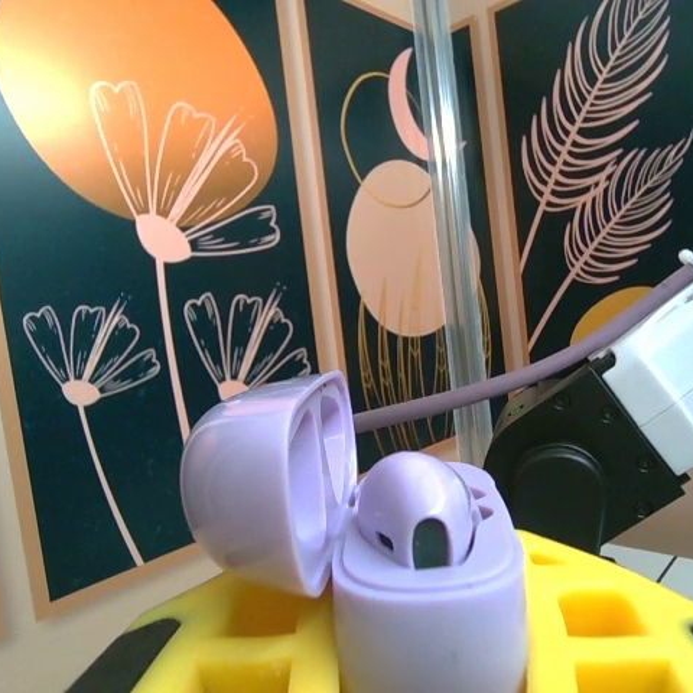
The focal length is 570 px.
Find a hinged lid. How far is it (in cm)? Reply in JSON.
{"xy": [264, 477], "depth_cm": 6.1}
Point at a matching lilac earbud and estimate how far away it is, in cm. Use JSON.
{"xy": [419, 513], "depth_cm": 6.2}
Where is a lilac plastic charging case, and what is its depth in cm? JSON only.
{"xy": [430, 620], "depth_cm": 5.5}
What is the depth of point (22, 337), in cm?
45.3
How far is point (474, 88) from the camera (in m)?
0.832
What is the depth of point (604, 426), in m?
0.206
